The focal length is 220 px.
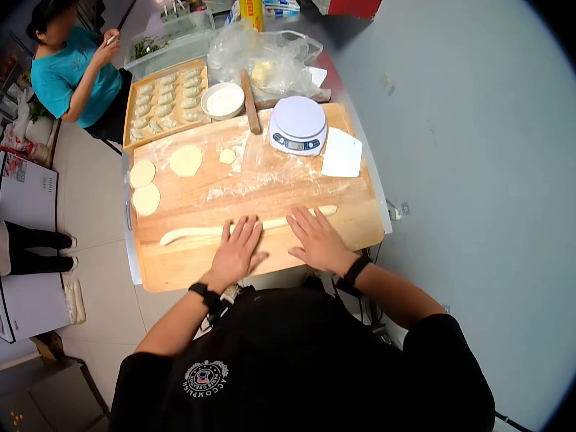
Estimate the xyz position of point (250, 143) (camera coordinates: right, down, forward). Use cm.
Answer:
(-10.0, -20.0, 57.9)

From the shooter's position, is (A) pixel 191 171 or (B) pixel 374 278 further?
(A) pixel 191 171

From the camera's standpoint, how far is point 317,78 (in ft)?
2.12

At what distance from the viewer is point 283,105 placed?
567 mm

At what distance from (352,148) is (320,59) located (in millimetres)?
403

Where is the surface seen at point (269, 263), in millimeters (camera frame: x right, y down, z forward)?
(-44, 117, 538)

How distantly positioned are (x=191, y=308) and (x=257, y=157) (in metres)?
0.41

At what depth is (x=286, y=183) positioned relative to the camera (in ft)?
1.88

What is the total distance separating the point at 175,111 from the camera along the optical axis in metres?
0.60

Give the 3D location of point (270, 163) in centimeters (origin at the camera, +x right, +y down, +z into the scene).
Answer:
(-4.4, -14.0, 57.7)

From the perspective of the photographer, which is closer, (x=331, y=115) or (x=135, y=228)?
(x=135, y=228)

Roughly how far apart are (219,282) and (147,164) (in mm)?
414

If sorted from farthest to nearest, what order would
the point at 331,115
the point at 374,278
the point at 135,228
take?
the point at 331,115, the point at 135,228, the point at 374,278

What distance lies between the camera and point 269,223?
543 mm

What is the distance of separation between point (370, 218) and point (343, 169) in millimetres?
153

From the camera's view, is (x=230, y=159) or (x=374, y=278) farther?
(x=230, y=159)

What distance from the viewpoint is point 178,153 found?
1.818 ft

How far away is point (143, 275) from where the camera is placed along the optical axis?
0.50 m

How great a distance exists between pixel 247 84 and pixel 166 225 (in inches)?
18.98

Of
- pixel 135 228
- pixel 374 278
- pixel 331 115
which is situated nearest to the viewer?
pixel 374 278

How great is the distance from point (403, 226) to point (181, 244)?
0.94 metres

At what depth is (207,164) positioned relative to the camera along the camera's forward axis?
0.56 m

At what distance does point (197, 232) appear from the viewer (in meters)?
0.53
